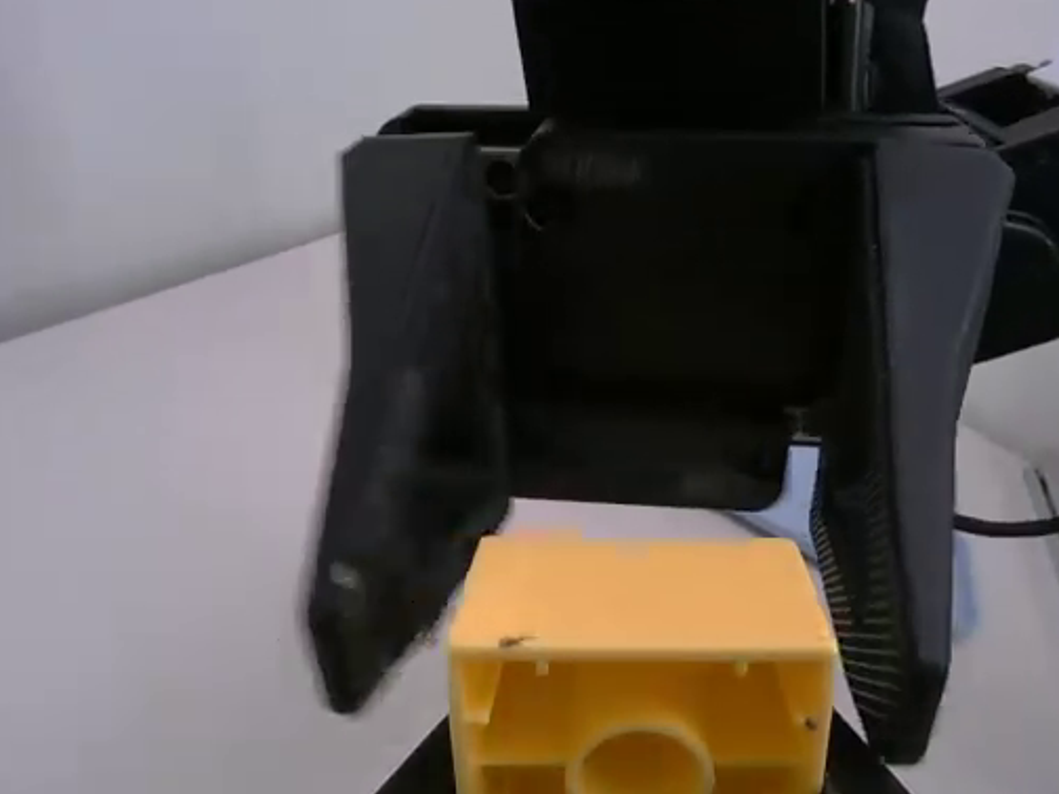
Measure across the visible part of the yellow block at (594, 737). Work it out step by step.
Actual size ≈ 3.3 cm
Opposite edges: (450, 737), (828, 737)
Apparent size = 828 − 450 = 378 px
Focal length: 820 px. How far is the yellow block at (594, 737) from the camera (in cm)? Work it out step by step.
Depth = focal length × actual size ÷ apparent size = 820 × 3.3 ÷ 378 = 7.2 cm
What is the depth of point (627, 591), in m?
0.08
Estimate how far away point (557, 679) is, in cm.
7.2
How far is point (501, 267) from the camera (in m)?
0.14
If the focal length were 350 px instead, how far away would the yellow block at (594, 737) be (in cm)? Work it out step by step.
Depth = focal length × actual size ÷ apparent size = 350 × 3.3 ÷ 378 = 3.1 cm
